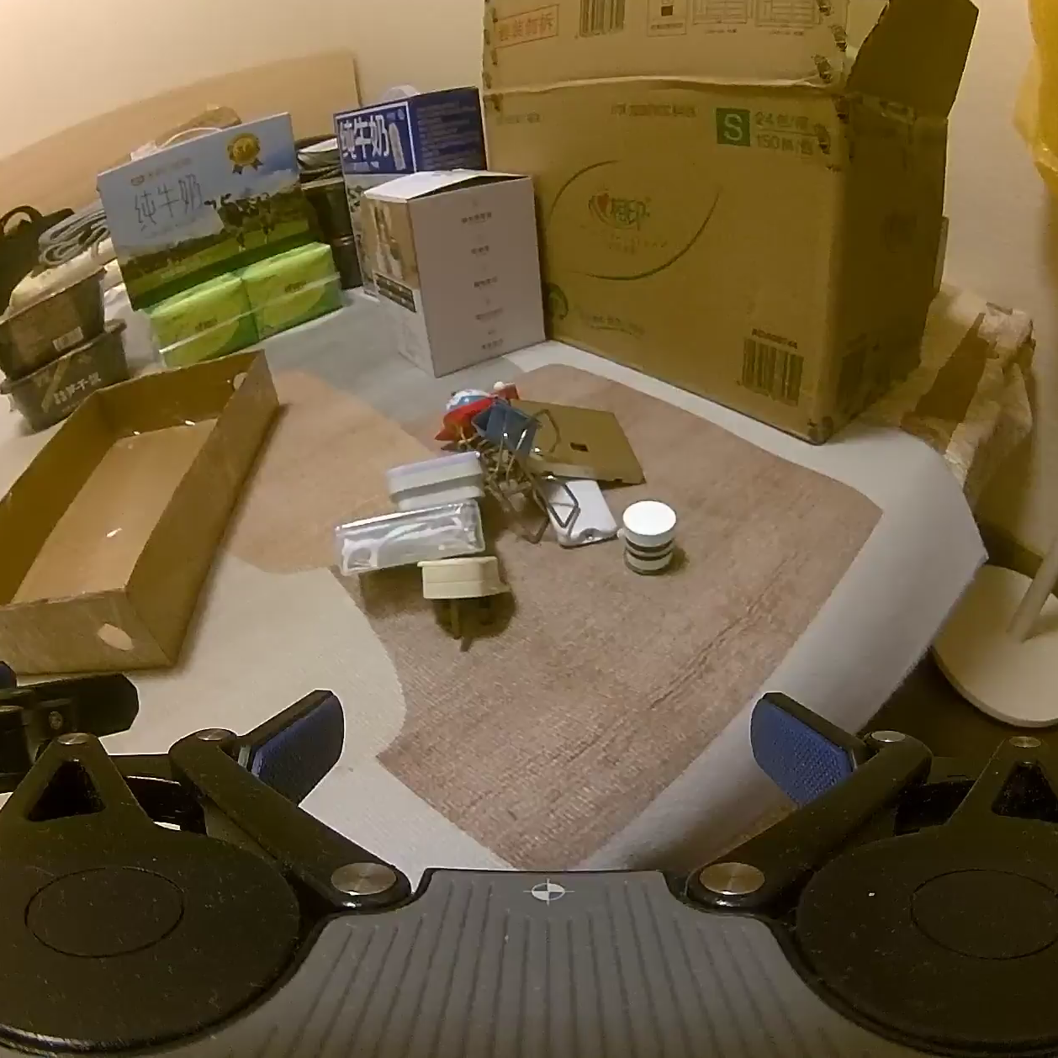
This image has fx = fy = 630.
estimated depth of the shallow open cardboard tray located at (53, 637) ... 309 millimeters
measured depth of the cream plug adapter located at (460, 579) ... 332 millimeters
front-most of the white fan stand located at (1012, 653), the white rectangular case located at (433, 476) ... The white rectangular case
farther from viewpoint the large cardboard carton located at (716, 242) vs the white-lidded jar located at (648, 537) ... The large cardboard carton
